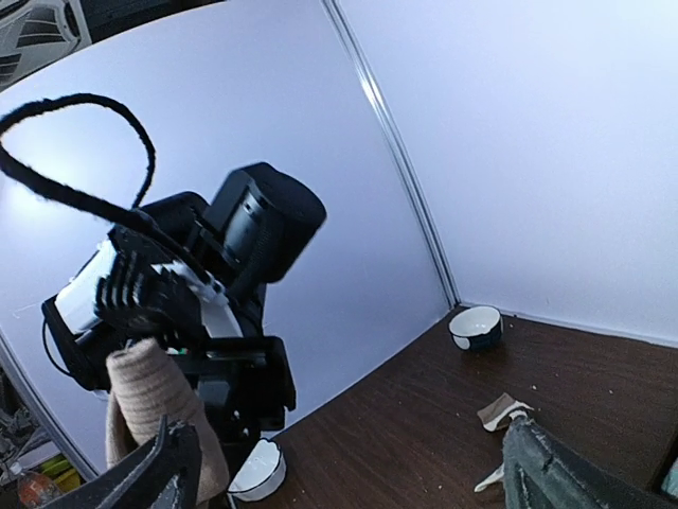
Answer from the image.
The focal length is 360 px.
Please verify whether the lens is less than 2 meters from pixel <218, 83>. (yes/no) Yes.
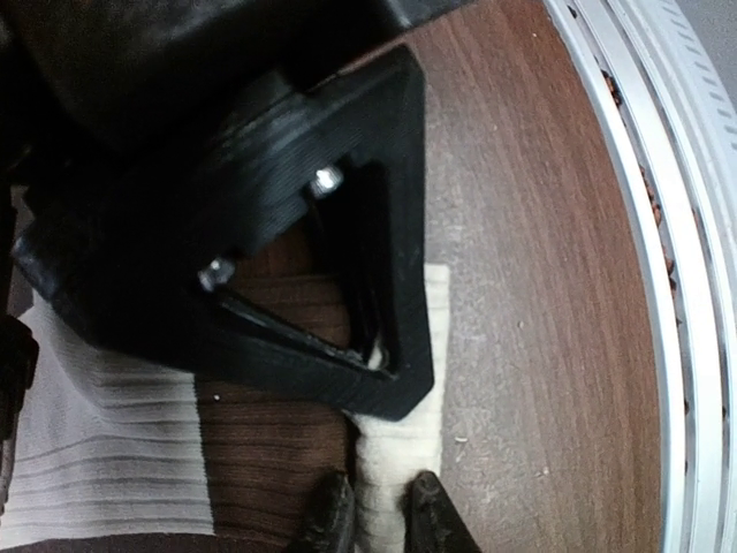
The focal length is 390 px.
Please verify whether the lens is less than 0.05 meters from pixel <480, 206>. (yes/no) No.
